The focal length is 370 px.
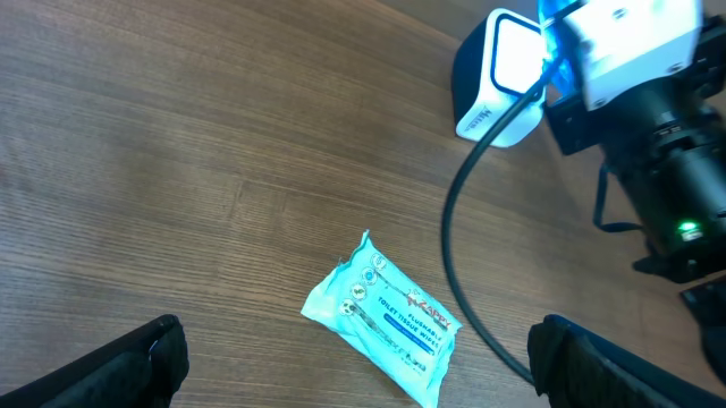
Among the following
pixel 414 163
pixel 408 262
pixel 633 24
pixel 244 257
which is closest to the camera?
pixel 633 24

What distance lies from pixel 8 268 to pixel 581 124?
383 mm

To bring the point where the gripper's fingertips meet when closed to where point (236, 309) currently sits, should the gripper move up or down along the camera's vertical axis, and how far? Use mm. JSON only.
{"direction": "down", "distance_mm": 43}

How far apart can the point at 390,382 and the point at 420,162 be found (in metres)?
0.213

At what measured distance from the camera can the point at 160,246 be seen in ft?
0.861

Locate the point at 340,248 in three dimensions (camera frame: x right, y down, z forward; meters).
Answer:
(-0.020, 0.038, 0.318)

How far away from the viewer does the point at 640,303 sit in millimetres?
448

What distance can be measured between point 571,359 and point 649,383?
2.2 cm

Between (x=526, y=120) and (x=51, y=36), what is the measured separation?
436 mm

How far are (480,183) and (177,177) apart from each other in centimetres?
30.3

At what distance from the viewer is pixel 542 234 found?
0.423 meters

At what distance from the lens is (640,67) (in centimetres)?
20.8

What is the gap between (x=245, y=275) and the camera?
10.96 inches

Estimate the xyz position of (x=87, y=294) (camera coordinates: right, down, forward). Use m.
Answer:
(-0.179, 0.058, 0.236)

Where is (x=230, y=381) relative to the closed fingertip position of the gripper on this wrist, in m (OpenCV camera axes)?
(-0.090, 0.087, 0.155)

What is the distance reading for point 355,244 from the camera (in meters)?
0.325

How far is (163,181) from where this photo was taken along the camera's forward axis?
27.9cm

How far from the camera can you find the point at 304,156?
0.336 meters

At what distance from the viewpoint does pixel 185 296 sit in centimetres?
25.7

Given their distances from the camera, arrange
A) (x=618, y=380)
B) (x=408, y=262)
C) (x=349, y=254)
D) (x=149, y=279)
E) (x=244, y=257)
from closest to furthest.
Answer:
(x=618, y=380) < (x=149, y=279) < (x=244, y=257) < (x=349, y=254) < (x=408, y=262)

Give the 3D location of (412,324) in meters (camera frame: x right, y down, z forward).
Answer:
(0.037, 0.094, 0.288)

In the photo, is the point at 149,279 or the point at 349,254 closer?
the point at 149,279

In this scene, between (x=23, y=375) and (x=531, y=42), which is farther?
(x=531, y=42)

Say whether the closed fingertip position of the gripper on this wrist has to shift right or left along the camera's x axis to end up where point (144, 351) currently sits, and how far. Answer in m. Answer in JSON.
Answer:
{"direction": "left", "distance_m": 0.046}

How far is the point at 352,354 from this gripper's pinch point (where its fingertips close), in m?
0.211

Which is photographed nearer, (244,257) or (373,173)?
(244,257)

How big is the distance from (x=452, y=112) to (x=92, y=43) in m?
0.354
